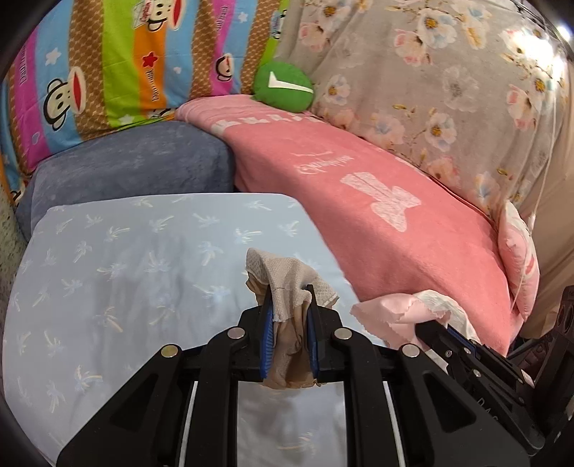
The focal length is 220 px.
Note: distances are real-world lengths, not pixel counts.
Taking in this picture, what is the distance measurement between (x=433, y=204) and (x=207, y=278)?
74.0cm

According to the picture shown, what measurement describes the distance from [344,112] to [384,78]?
0.302 metres

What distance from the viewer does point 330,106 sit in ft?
3.440

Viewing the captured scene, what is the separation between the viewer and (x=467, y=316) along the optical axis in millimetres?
365

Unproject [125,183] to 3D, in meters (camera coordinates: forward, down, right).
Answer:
(0.456, -0.137, -0.446)

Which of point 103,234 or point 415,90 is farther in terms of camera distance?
point 415,90

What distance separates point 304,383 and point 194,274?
25.8 cm

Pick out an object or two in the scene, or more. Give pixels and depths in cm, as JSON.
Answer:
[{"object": "light blue pillow", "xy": [126, 269], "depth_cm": 27.0}, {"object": "pink cloth", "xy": [387, 316], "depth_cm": 14.4}, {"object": "beige sock", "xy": [287, 287], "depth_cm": 10.5}, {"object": "green round cushion", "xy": [283, 86], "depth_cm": 100.2}, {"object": "grey-blue cushion", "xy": [136, 162], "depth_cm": 50.3}, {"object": "pink blanket", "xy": [377, 216], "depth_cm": 48.8}]

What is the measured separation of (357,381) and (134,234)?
40.4 cm

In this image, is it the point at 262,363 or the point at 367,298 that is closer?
the point at 262,363

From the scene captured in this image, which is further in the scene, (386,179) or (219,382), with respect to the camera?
(386,179)

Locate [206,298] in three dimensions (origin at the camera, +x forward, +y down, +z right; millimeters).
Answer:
(285, 89, -121)

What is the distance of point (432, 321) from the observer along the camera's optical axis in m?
0.131

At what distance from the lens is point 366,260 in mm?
502

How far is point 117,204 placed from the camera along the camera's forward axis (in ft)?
1.169

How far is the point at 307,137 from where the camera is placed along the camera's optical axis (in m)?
0.775

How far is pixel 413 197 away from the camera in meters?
0.648

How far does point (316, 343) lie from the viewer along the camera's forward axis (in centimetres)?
7.5
